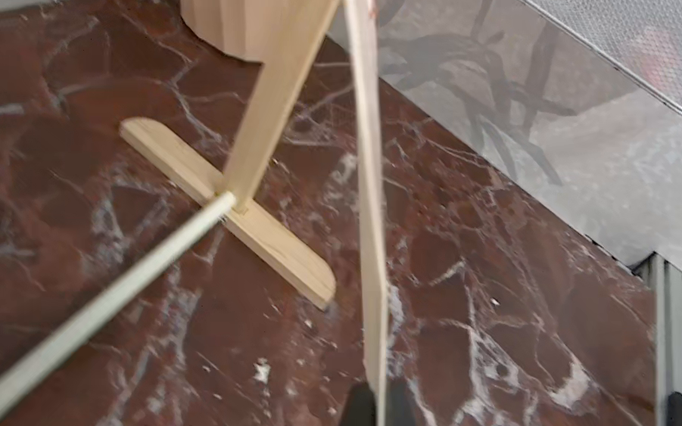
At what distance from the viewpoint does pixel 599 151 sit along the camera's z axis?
2.160 ft

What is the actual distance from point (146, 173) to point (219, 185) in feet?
0.204

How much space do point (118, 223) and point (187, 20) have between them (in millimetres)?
270

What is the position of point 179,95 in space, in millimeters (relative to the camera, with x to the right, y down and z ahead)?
(-160, -112, 509)

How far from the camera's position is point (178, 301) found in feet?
1.269

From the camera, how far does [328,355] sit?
1.338 ft

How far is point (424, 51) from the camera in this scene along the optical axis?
28.13 inches

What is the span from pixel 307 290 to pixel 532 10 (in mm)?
447

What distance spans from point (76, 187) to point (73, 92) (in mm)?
102

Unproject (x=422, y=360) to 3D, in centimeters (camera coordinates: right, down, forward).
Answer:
(6.9, 10.9, 43.9)

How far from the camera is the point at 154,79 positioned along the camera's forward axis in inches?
19.89

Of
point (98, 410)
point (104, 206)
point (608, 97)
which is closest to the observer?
point (98, 410)

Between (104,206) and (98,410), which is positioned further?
(104,206)

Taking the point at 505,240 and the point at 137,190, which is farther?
the point at 505,240

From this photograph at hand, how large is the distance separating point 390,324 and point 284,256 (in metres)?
0.104

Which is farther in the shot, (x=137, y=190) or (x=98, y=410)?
(x=137, y=190)

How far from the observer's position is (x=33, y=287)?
35.4 centimetres

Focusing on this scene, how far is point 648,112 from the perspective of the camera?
0.602 m

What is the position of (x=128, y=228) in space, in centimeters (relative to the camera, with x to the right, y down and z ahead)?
(-15.9, 0.7, 40.3)

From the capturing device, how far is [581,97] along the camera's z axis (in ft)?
2.081

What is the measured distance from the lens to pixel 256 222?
43.9 centimetres

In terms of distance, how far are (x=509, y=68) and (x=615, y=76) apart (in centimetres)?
13.2

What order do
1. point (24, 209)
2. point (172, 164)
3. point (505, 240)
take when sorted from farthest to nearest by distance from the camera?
point (505, 240) > point (172, 164) > point (24, 209)
